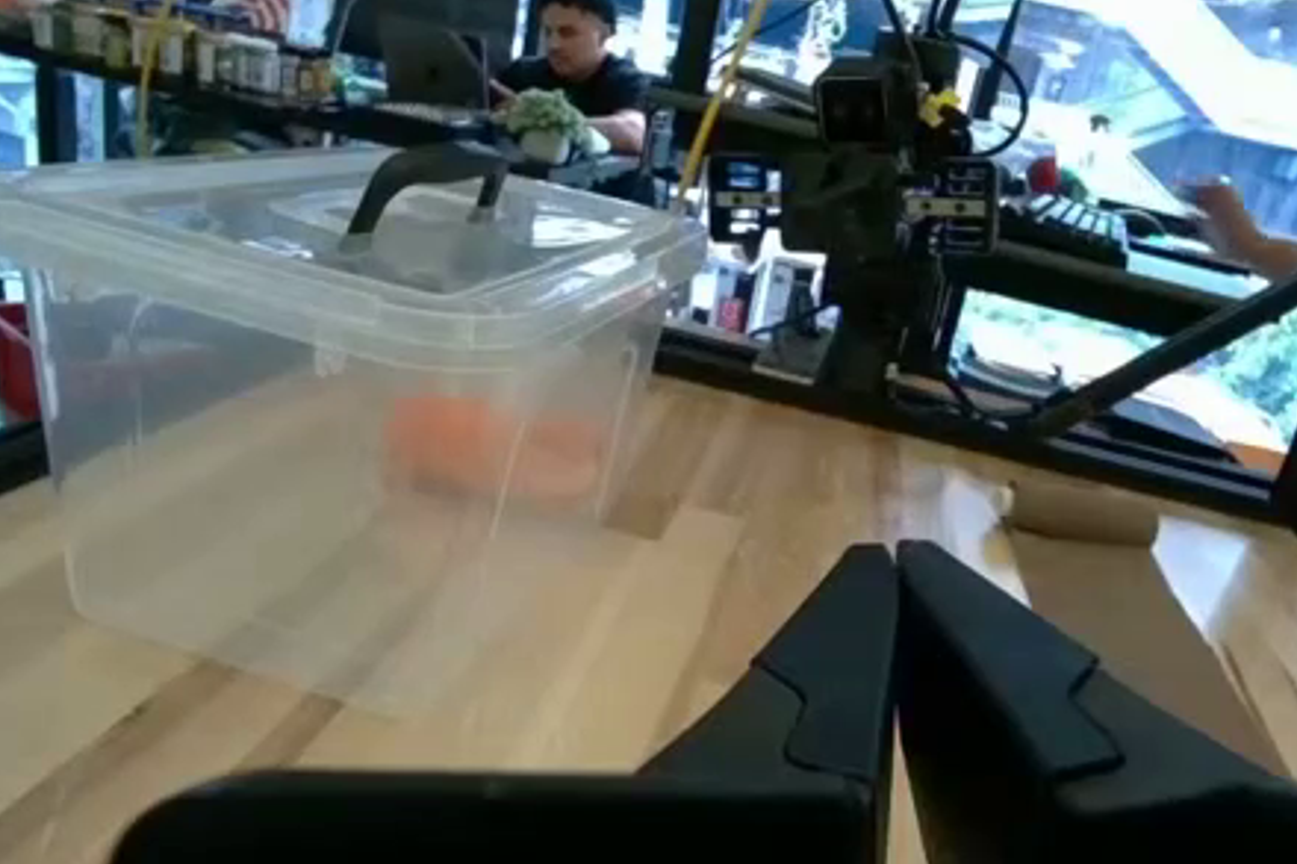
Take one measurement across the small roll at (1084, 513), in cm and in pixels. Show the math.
Real size ≈ 11.2 cm
Opposite edges: (1008, 502), (1157, 524)
Size in pixels = √((1157 - 1008)² + (524 - 502)²) = 151 px
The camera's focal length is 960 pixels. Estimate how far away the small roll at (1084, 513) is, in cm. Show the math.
Depth = focal length × real size / size in pixels = 960 × 11.2 / 151 = 71.2 cm
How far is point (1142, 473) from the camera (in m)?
0.813
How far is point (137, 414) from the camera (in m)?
0.344
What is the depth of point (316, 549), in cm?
36.2
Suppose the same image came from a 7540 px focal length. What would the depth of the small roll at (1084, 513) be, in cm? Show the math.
Depth = focal length × real size / size in pixels = 7540 × 11.2 / 151 = 559.3 cm
